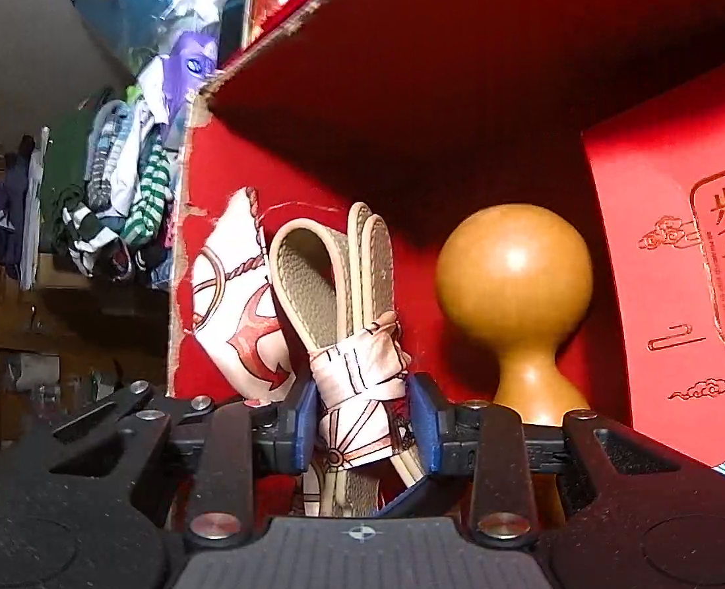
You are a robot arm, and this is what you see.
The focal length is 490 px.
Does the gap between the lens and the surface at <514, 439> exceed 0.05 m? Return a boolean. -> True
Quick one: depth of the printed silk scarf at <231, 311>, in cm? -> Roughly 13.4 cm.
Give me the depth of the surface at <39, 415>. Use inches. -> Roughly 80.4 in.
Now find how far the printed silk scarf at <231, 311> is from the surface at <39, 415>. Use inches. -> Roughly 100.8 in.
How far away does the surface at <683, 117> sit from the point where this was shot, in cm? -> Roughly 11.1 cm.
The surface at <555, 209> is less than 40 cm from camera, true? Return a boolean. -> True
